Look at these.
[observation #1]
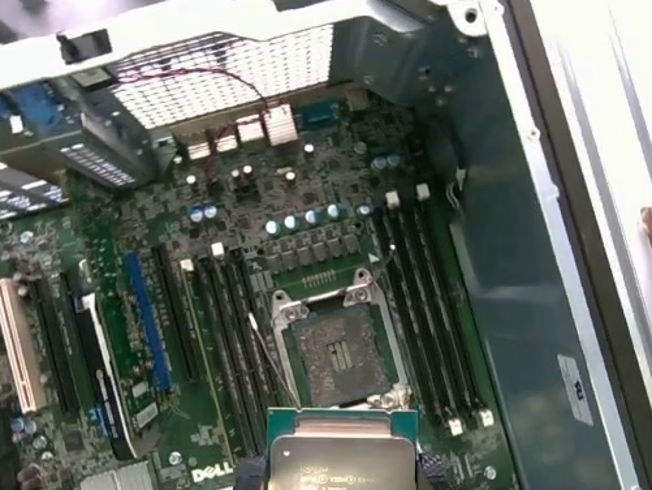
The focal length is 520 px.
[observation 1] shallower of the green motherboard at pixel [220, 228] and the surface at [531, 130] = surface at [531, 130]
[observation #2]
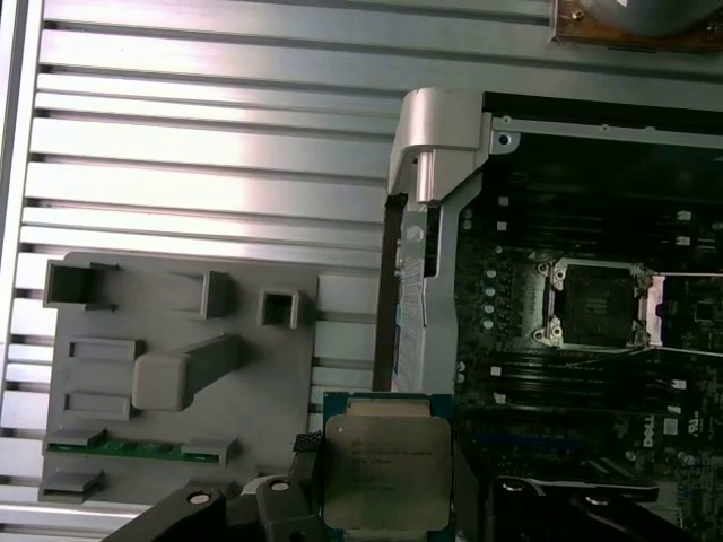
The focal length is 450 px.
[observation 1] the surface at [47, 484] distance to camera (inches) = 12.5
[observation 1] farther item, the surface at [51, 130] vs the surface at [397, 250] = surface at [397, 250]
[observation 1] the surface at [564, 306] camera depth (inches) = 7.9
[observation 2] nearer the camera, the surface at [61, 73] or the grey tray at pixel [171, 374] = grey tray at pixel [171, 374]
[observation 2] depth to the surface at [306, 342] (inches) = 15.0
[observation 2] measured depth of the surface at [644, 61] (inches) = 15.8
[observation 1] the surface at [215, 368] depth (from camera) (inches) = 12.9
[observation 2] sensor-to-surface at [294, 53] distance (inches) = 15.6
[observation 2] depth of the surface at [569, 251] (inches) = 14.5
